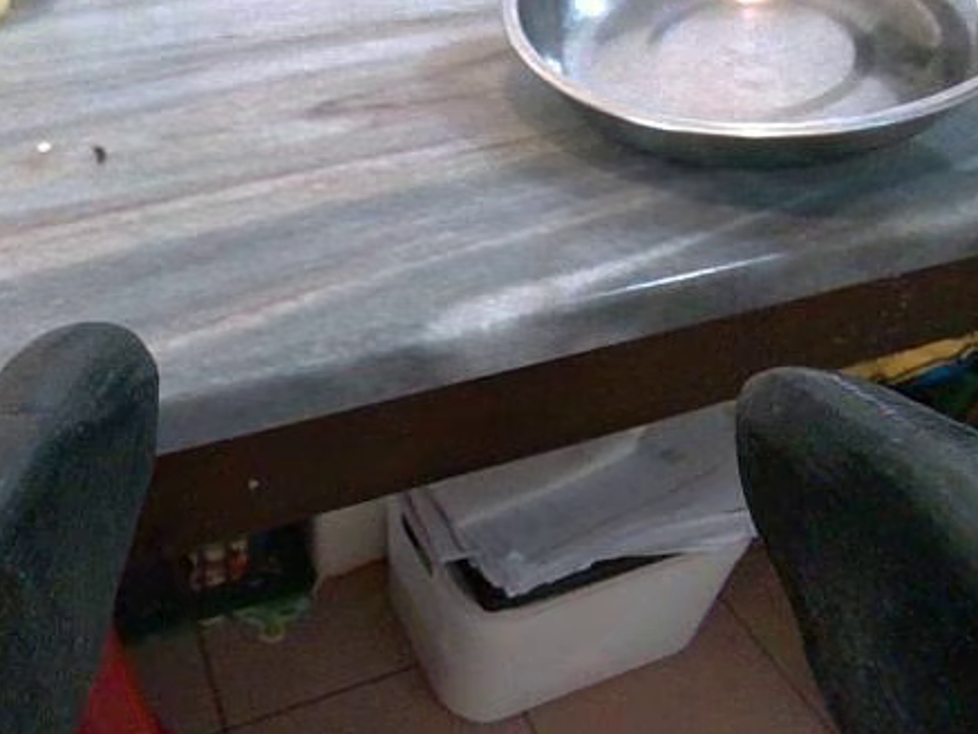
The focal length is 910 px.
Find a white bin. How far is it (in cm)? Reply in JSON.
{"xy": [493, 665], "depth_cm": 80.9}
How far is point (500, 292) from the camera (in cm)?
21.4
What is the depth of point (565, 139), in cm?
27.5
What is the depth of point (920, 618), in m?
0.070
